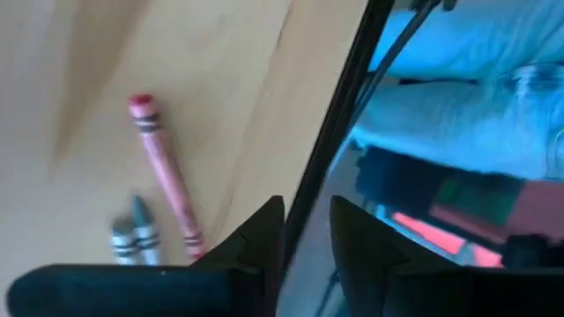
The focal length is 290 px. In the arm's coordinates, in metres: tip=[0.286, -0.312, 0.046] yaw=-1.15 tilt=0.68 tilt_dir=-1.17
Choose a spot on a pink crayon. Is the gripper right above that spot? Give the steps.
Pink crayon: at (144, 110)
Going straight down, the gripper lands at: (235, 168)
Error right in the image ≈ -0.040 m
Error up in the image ≈ 0.035 m
Image right, in the arm's axes = (cos(yaw), sin(yaw)) = (cos(-1.15), sin(-1.15)) = (0.408, -0.913)
Image up, in the arm's axes = (-sin(yaw), cos(yaw)) = (0.913, 0.408)
Move = error right * image right + error up * image up = -0.040 * (0.408, -0.913) + 0.035 * (0.913, 0.408) = (0.016, 0.051) m
Target = tip + move = (0.286, -0.312) + (0.016, 0.051) = (0.302, -0.261) m
Length of the move = sqrt(0.016^2 + 0.051^2) = 0.053 m
Lined up (within 0.02 m)? 0.053 >= 0.02, so no
